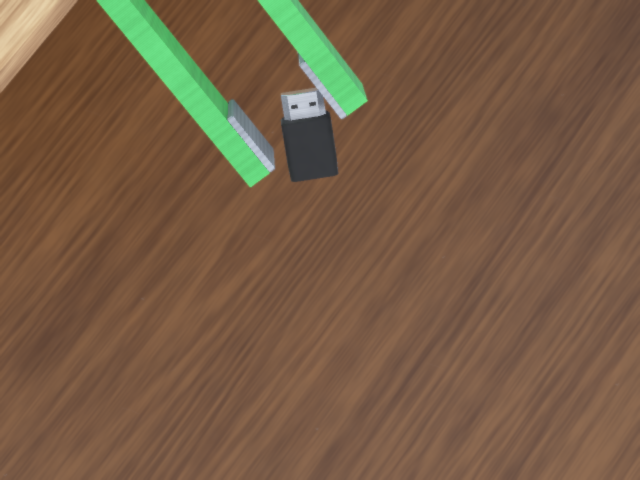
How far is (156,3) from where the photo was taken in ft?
4.932

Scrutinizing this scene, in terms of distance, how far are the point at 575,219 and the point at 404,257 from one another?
182 mm

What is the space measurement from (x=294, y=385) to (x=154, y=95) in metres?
0.329

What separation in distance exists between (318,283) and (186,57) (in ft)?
3.214

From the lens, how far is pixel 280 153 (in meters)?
1.480

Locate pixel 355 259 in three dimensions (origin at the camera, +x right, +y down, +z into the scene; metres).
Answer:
(0.036, 0.020, 1.463)

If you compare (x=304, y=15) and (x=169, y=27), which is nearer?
(x=304, y=15)

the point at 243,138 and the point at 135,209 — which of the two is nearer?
the point at 243,138

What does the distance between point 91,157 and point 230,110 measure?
1005 mm

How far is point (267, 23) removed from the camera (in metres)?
1.507

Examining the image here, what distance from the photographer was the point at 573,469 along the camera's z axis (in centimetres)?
143.5

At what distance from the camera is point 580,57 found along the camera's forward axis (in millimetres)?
1522

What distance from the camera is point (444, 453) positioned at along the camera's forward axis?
4.692 ft

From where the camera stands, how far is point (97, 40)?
1491mm

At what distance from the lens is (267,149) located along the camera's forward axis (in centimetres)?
49.1

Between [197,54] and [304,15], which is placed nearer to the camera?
[304,15]

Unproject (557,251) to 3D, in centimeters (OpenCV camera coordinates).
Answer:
(24.2, 1.2, 147.8)
